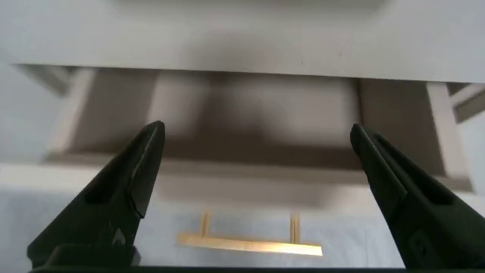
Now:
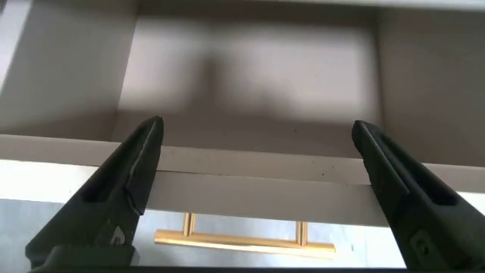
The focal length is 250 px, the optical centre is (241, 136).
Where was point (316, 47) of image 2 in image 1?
[309, 105]
